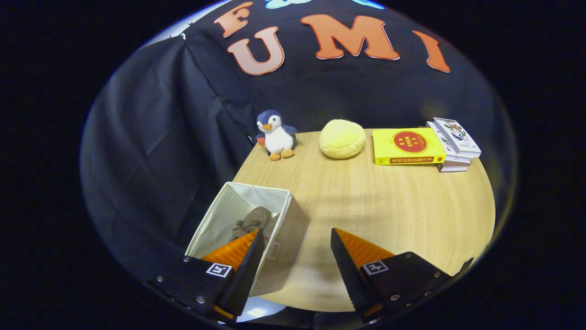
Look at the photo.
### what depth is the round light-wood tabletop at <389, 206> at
34.6cm

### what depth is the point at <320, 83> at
55.8cm

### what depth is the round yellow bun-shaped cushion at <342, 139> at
46.0cm

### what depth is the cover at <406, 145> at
40.5cm

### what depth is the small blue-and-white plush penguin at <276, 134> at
57.2cm

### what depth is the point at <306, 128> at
81.6cm

